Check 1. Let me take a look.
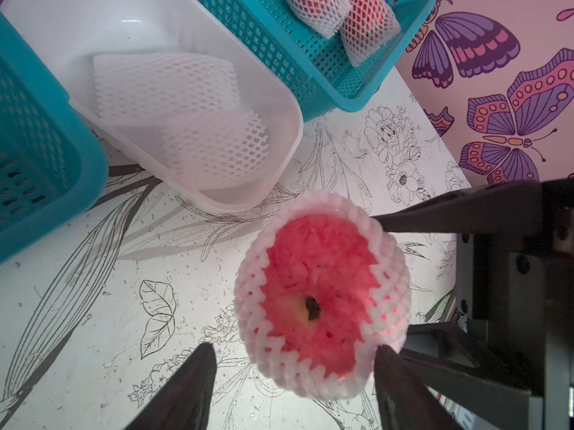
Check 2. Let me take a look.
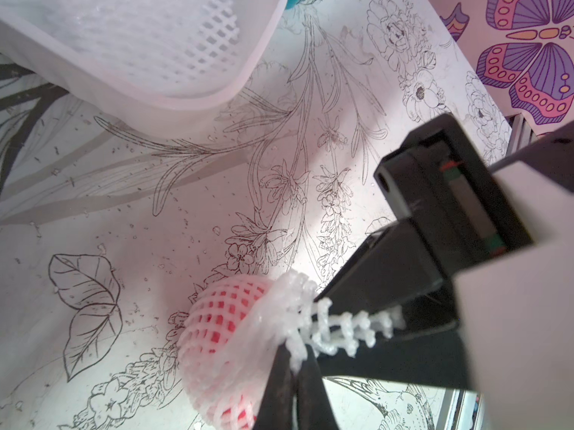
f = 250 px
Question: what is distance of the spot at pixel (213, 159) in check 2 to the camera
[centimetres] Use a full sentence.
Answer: Relative to the camera, the spot at pixel (213, 159) in check 2 sits at a depth of 20.4cm.

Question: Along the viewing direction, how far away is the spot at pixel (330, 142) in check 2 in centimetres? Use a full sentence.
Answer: In camera coordinates, the spot at pixel (330, 142) in check 2 has a depth of 25.9cm.

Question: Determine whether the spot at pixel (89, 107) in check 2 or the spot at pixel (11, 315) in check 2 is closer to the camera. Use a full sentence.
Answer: In the depth comparison of the spot at pixel (89, 107) in check 2 and the spot at pixel (11, 315) in check 2, the closer one is the spot at pixel (11, 315) in check 2.

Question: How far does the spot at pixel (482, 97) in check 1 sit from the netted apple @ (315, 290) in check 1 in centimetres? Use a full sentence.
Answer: The actual distance between the netted apple @ (315, 290) in check 1 and the spot at pixel (482, 97) in check 1 is close to 58.6cm.

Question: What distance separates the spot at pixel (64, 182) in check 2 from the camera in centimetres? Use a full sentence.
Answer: The range from the camera to the spot at pixel (64, 182) in check 2 is 16.1cm.

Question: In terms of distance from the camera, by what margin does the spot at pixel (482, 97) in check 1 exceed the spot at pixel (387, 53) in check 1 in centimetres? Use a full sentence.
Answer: With the spot at pixel (387, 53) in check 1 set to zero depth, the spot at pixel (482, 97) in check 1 sits at 14.2cm.

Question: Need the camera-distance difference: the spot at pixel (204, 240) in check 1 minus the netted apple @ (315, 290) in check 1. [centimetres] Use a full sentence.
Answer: The front-to-back separation from the netted apple @ (315, 290) in check 1 back to the spot at pixel (204, 240) in check 1 is 18.5cm.

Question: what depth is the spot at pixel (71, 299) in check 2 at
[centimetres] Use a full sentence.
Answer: The spot at pixel (71, 299) in check 2 has a depth from the camera of 15.2cm.

